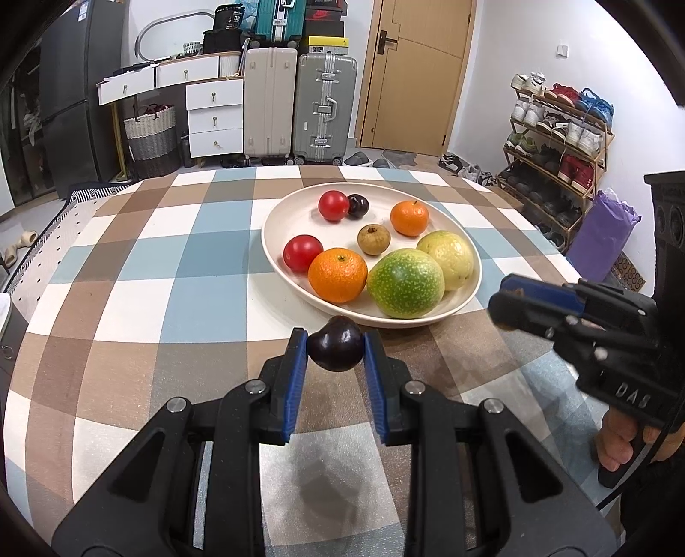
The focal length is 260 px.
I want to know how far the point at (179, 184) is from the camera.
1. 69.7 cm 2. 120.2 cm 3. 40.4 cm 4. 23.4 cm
3.
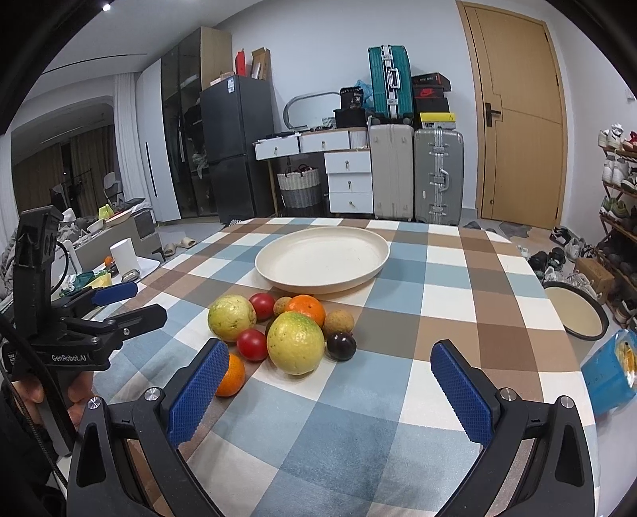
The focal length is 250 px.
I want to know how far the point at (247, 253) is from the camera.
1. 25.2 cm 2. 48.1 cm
2.
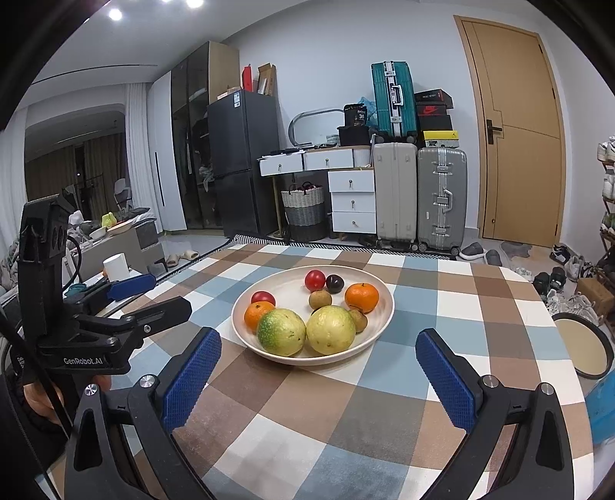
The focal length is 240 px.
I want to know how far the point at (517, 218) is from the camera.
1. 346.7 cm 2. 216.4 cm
2.
